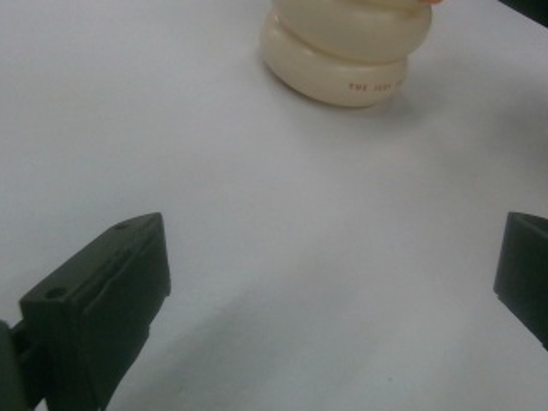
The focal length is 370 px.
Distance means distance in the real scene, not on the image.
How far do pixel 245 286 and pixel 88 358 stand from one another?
3.41 inches

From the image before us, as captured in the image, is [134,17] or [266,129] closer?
[266,129]

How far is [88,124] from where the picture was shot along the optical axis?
7.27 inches

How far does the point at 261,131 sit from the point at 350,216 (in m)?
0.07

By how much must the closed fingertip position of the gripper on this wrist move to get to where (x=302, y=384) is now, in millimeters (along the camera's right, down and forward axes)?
(-6, 54, 15)

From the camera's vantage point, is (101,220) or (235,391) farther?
(101,220)

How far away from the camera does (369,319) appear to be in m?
0.15

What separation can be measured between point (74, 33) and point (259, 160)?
14.3 cm

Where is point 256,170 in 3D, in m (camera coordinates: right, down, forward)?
(-0.009, -0.018, 0.188)

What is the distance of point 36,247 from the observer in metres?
0.14

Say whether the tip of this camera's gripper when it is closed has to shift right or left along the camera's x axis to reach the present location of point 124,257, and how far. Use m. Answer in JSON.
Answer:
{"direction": "left", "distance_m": 0.045}

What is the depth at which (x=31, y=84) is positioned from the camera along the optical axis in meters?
0.19

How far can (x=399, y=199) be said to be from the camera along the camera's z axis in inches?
7.73

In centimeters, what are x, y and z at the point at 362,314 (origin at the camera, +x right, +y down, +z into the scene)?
(3.6, 4.4, 14.9)

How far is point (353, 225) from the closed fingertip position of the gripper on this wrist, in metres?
0.07

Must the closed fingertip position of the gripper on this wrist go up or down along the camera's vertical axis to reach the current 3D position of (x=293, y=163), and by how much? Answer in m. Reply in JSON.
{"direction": "up", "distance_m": 0.030}

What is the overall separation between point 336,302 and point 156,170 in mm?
100

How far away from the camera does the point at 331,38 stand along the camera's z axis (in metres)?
0.20

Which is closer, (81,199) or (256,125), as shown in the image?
(81,199)

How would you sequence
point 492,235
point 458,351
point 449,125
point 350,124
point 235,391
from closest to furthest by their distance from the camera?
point 235,391, point 458,351, point 492,235, point 350,124, point 449,125

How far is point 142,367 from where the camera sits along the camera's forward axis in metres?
0.12

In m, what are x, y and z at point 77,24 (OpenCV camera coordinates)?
(-0.122, -0.112, 0.237)

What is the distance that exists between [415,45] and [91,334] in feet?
0.73

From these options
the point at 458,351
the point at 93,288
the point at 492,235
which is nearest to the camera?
the point at 93,288

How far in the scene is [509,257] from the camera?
86mm

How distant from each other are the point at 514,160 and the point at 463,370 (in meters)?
0.17

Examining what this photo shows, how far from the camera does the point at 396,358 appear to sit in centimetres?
14.0
